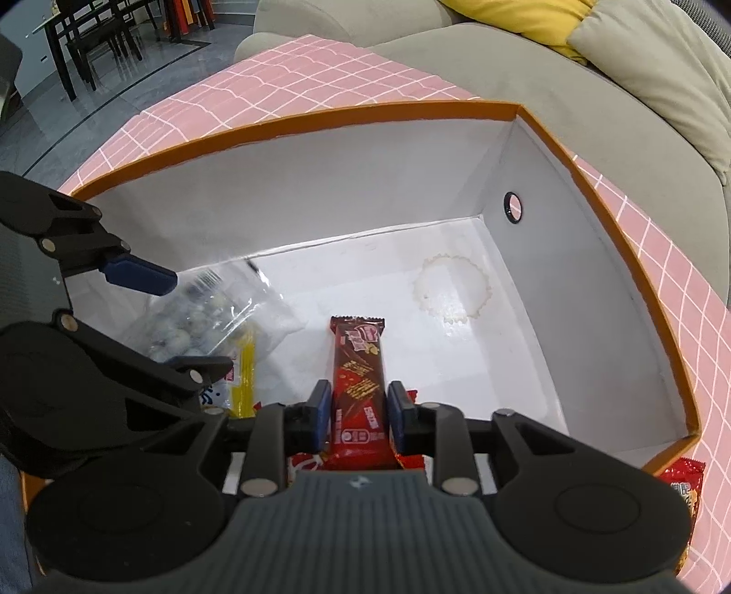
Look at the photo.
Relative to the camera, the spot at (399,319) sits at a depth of 232 millimeters.
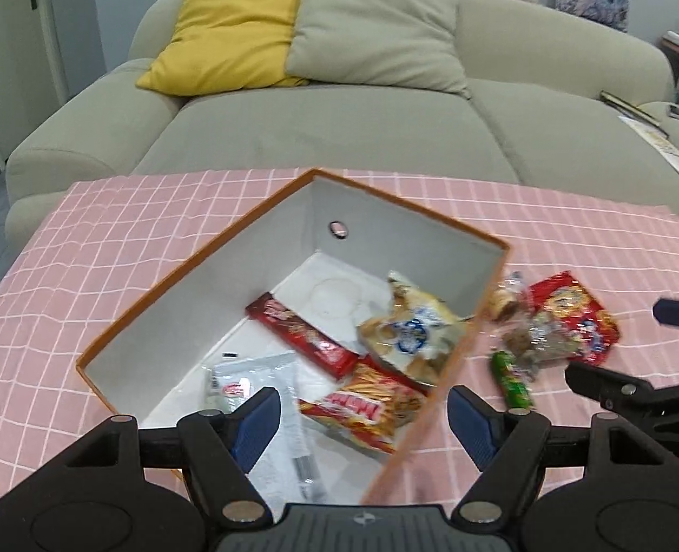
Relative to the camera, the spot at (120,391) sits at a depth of 282 millimeters.
